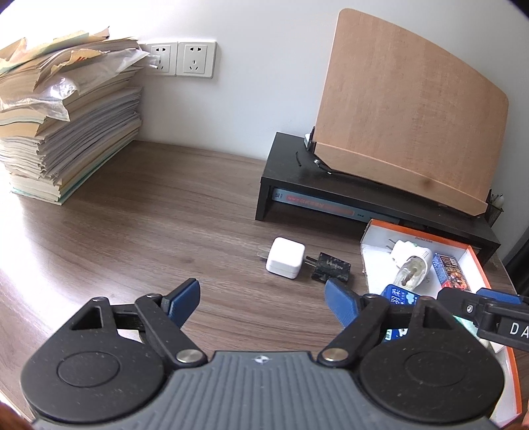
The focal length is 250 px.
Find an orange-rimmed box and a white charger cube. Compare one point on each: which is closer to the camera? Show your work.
Orange-rimmed box: at (381, 269), depth ≈ 32.8 cm
White charger cube: at (287, 254), depth ≈ 29.1 cm
Depths: 29.1 < 32.8
Answer: white charger cube
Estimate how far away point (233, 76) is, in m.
0.432
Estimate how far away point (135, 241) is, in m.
0.302
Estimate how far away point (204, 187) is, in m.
0.417
